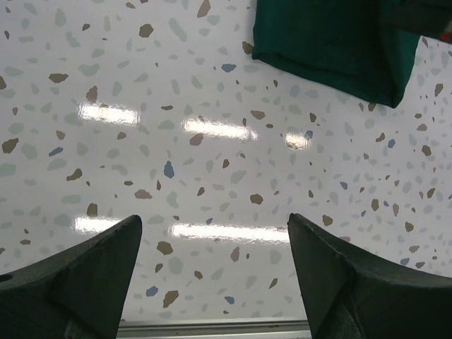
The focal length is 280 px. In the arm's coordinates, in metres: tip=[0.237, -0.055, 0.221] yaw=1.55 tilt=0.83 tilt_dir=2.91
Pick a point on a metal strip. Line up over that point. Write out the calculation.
Metal strip: pixel (193, 328)
Where the gripper would land: (185, 185)
Gap right in the picture ≈ 0.011 m
Gap up in the picture ≈ -0.192 m
Picture right, in the arm's axes = (cos(yaw), sin(yaw)) = (cos(1.55), sin(1.55)) = (0.021, 1.000)
Picture up, in the arm's axes = (-sin(yaw), cos(yaw)) = (-1.000, 0.021)
Move = gap right · picture right + gap up · picture up = 0.011 · (0.021, 1.000) + (-0.192) · (-1.000, 0.021) = (0.192, 0.007) m
New position = tip + move = (0.237, -0.055) + (0.192, 0.007) = (0.429, -0.048) m
Length of the move = √(0.192² + 0.007²) = 0.192 m
Already lined up (within 0.02 m)? 0.192 ≥ 0.02, so no
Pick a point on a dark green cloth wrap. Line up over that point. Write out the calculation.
Dark green cloth wrap: pixel (337, 44)
Where the gripper would land: (185, 185)
Gap right in the picture ≈ 0.202 m
Gap up in the picture ≈ 0.190 m
Picture right, in the arm's axes = (cos(yaw), sin(yaw)) = (cos(1.55), sin(1.55)) = (0.021, 1.000)
Picture up, in the arm's axes = (-sin(yaw), cos(yaw)) = (-1.000, 0.021)
Move = gap right · picture right + gap up · picture up = 0.202 · (0.021, 1.000) + 0.190 · (-1.000, 0.021) = (-0.186, 0.206) m
New position = tip + move = (0.237, -0.055) + (-0.186, 0.206) = (0.051, 0.151) m
Length of the move = √((-0.186)² + 0.206²) = 0.278 m
Already lined up (within 0.02 m)? 0.278 ≥ 0.02, so no
